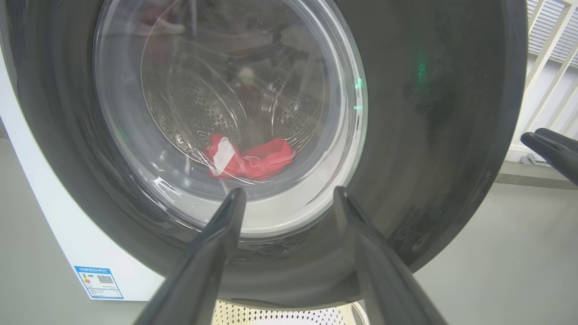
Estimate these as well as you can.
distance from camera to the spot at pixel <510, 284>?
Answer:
It's 0.694 m away.
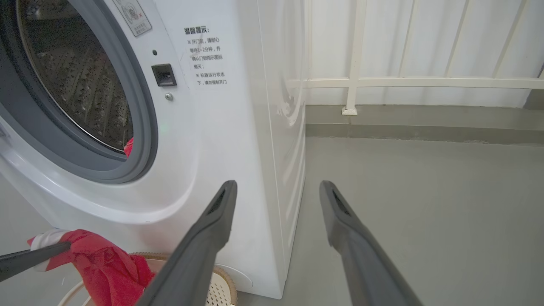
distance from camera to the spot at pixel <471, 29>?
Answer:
It's 0.837 m away.
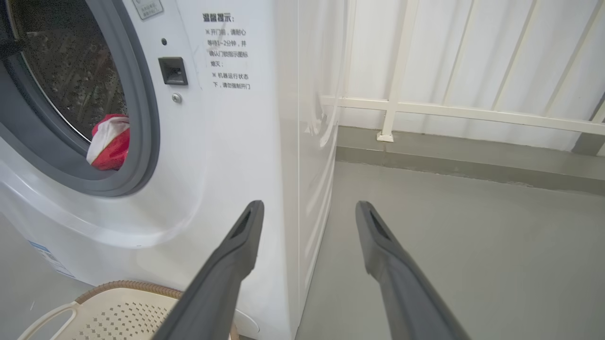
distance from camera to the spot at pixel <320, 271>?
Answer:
It's 0.575 m away.
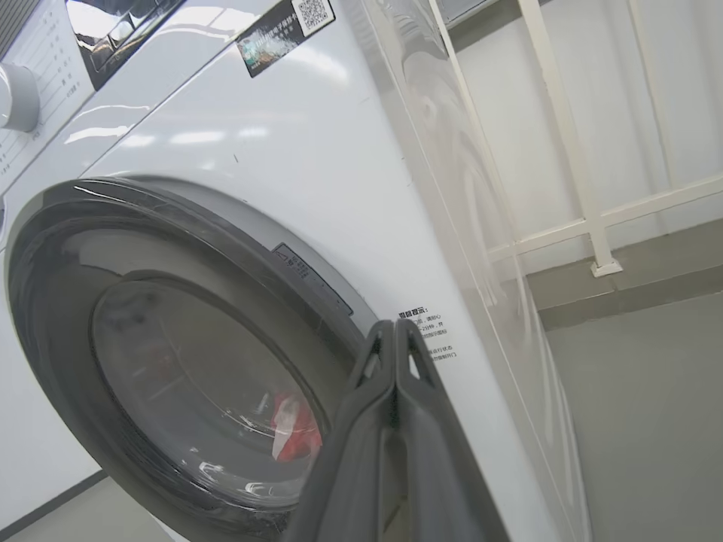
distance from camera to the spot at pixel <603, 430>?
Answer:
It's 0.655 m away.
